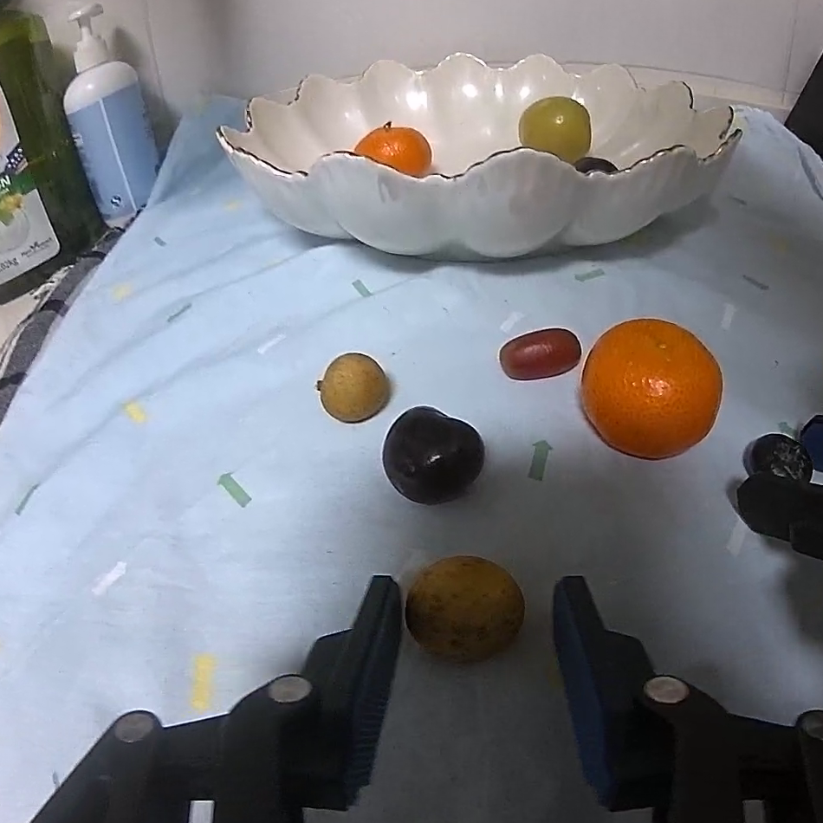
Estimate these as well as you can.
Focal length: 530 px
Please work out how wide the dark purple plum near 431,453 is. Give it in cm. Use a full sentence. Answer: The true width of the dark purple plum near 431,453 is 3 cm.
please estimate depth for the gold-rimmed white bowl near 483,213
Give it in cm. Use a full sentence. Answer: Relative to the camera, the gold-rimmed white bowl near 483,213 sits at a depth of 18 cm.
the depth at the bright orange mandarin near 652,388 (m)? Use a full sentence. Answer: Seen from the camera, the bright orange mandarin near 652,388 lies at a depth of 0.15 m.
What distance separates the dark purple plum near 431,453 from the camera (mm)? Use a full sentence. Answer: The distance from the camera to the dark purple plum near 431,453 is 143 mm.
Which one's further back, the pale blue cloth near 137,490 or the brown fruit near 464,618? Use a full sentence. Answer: Ranking the pale blue cloth near 137,490 and the brown fruit near 464,618 by depth, the farther comes out as the pale blue cloth.
